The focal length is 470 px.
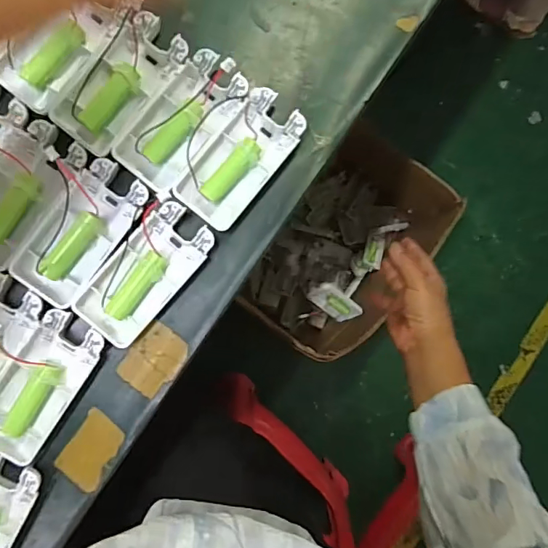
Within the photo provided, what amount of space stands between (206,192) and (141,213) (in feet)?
0.145

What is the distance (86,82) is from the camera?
31.3cm

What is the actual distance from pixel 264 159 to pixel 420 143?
83.4 cm

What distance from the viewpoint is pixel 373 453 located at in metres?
1.025

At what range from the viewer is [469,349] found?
111.0 centimetres

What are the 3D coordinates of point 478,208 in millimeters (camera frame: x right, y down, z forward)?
(452, -144, 1050)

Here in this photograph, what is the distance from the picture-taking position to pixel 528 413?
1.198 meters

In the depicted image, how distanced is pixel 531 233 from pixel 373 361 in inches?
17.37

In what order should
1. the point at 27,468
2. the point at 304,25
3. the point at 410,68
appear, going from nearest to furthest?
the point at 27,468 → the point at 304,25 → the point at 410,68

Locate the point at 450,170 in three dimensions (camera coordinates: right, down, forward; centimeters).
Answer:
(37.5, -22.0, 101.1)

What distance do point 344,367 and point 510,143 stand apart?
0.608 meters

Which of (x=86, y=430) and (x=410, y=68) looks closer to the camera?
(x=86, y=430)

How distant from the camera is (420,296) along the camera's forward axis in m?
0.495

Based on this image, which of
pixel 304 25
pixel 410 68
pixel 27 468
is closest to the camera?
pixel 27 468

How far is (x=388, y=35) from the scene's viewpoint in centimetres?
33.1

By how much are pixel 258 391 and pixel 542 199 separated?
0.739 meters

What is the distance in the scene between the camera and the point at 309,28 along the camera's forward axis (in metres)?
0.331

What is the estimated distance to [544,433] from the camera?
119.1 centimetres

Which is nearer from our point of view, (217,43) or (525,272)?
(217,43)

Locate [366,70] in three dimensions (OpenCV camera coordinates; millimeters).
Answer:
(64, -140, 328)

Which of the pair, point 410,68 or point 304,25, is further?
point 410,68

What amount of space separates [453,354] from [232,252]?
0.274 metres

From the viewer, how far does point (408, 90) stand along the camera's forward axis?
1.050m
